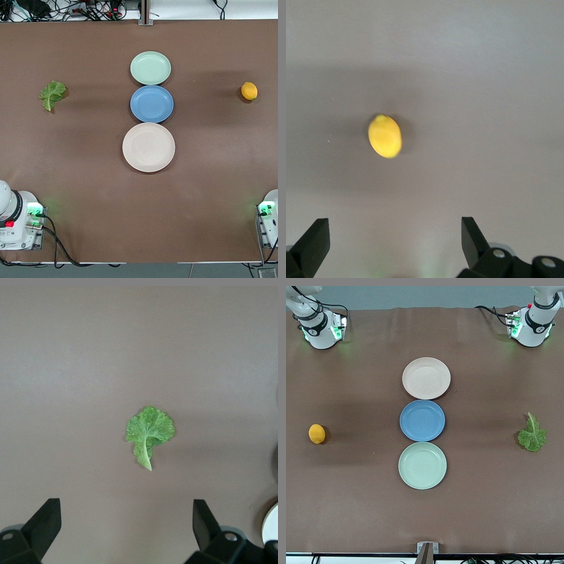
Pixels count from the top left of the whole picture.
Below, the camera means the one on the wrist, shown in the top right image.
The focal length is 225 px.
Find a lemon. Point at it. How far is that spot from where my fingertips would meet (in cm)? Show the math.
Where the fingertips would meet: at (395, 221), depth ≈ 16.4 cm
Lemon: at (385, 135), depth ≈ 43.7 cm
Forward = object depth − fingertip depth = 43.7 − 16.4 = 27.3 cm
Right of the fingertips ≈ -3.8 cm
Down from the fingertips ≈ -6.8 cm
Straight-line distance = √(forward² + right² + down²) = √(27.3² + (-3.8)² + (-6.8)²) = 28.4 cm
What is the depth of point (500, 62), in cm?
42.2
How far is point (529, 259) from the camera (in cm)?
58.7
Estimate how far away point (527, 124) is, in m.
0.461
